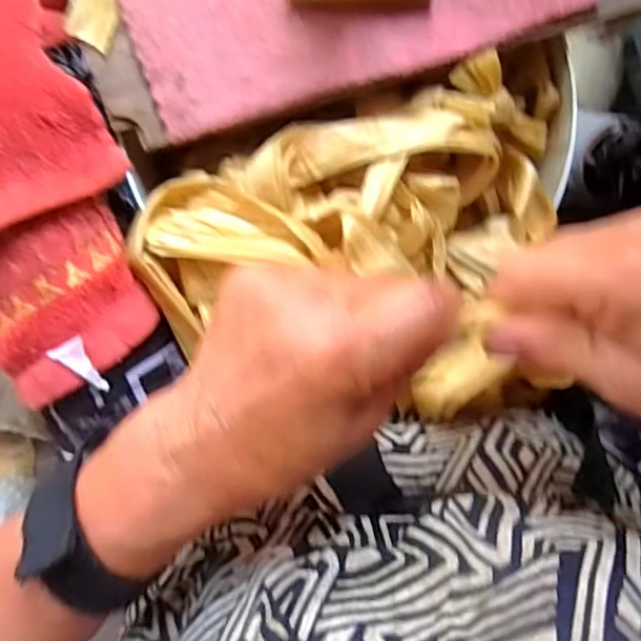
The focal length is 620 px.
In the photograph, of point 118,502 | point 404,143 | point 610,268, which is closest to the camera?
point 610,268

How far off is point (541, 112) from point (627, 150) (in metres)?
0.118

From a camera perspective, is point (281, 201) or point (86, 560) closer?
point (86, 560)

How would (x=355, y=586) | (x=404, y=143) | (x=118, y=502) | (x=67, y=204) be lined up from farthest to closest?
(x=404, y=143) → (x=67, y=204) → (x=355, y=586) → (x=118, y=502)

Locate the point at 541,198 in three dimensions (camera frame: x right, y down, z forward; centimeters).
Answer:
(14.8, -8.4, 39.8)

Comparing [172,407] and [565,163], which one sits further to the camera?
[565,163]

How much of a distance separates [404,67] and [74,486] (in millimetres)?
288

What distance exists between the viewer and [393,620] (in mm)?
254

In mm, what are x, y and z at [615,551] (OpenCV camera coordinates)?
(118, 89, 254)

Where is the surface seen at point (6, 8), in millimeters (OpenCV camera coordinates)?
(-171, -173, 330)

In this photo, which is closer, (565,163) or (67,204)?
(67,204)

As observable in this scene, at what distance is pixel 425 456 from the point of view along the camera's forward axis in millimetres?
351

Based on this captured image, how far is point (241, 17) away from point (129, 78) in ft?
0.252

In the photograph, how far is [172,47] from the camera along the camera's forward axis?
0.360m

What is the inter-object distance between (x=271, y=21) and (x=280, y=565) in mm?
297

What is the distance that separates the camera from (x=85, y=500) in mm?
249

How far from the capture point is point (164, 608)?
1.041 ft

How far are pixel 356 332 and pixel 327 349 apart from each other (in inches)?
0.50

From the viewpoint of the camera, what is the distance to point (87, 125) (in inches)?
13.28

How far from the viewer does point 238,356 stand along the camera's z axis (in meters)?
0.229

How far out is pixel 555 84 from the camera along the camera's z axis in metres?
0.405

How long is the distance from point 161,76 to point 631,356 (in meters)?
0.299

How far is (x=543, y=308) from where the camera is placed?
22.4 cm
